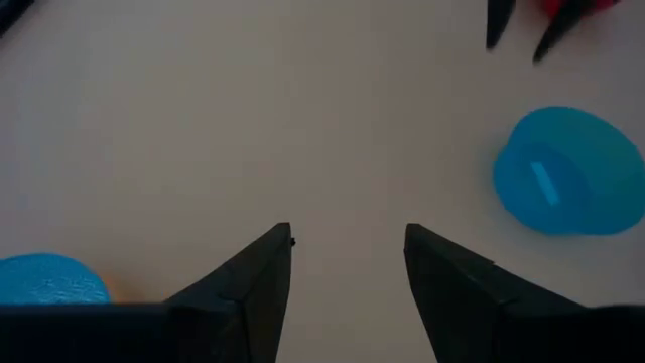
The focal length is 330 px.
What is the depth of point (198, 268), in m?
0.284
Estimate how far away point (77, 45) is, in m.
0.359
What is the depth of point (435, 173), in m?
0.328
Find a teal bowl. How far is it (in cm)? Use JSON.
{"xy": [569, 172], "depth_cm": 33.1}
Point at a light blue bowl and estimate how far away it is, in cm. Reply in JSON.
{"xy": [50, 280], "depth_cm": 21.9}
